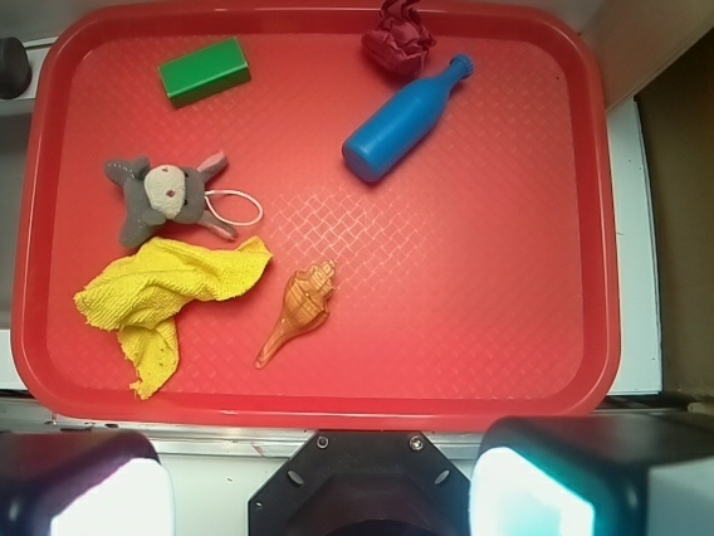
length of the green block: 63 millimetres
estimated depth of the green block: 291 millimetres
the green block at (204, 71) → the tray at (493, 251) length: 242 millimetres
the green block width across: 35 millimetres
